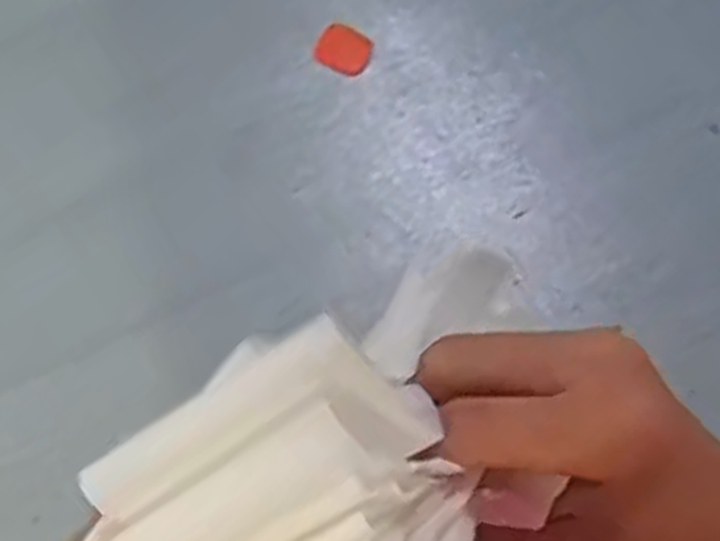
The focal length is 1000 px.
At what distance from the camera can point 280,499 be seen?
221mm

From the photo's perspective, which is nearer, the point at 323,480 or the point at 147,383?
the point at 323,480

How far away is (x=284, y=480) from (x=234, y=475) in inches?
0.44

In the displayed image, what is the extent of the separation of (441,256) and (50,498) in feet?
1.068

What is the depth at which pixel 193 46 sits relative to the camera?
2.941ft

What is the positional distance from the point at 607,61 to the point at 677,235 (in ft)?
0.494

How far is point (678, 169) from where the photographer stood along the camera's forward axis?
78.2 centimetres

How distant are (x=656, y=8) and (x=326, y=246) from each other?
329 millimetres

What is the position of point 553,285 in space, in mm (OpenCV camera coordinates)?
(144, 11, 749)

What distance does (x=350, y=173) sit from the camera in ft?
2.575

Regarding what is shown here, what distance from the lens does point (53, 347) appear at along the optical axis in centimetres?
76.0

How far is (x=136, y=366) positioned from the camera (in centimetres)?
74.9

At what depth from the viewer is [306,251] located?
76.6cm

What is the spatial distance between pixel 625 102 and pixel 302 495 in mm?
642

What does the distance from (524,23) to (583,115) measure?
0.095m

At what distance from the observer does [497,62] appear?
0.814 meters

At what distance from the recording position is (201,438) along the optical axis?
221 mm

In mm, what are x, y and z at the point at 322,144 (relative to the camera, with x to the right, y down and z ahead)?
(-30, -101, 798)

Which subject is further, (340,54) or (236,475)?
(340,54)

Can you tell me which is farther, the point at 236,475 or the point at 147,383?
the point at 147,383

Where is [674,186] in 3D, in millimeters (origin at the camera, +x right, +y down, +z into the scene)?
(245, -65, 779)
